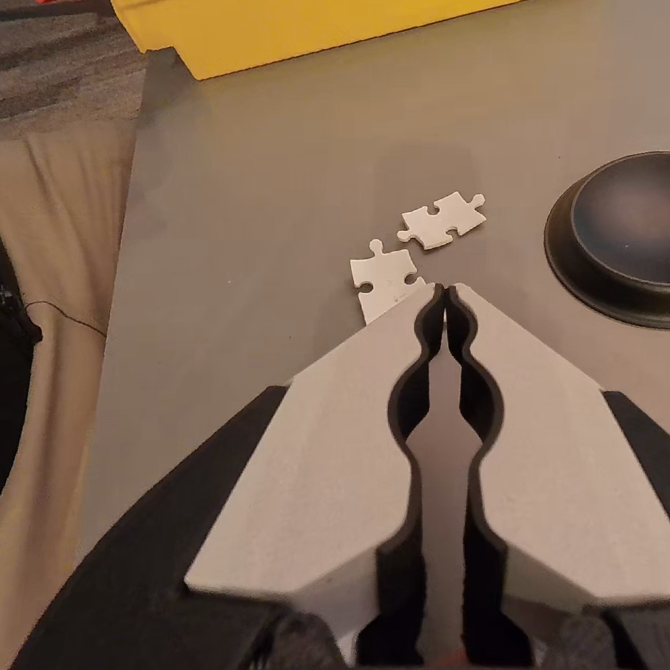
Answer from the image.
Operator: the black round stand @ 668,241 or point 143,199 nearer to camera
Return JSON.
Robot: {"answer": "black round stand @ 668,241"}
Operator: From the camera's point of view, is point 420,57 more than 62 centimetres away? Return JSON.
Robot: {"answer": false}
Operator: Estimate how far from the lens point 262,605 is. Report lengths in cm. Return JSON.
Robot: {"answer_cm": 6.5}
Operator: is point 612,372 nearer to camera compared to point 2,314
Return JSON.
Robot: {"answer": true}
Operator: Would you say point 179,436 sits under 50 centimetres away from the camera? Return JSON.
Robot: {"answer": true}
Operator: What distance separates point 83,619 from the camera, in cm? Return JSON.
Robot: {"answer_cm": 6.7}
Operator: Say how far point 143,199 is from the black round stand @ 668,241. Report lengths in cm. Return JSON.
Robot: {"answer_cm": 25.8}
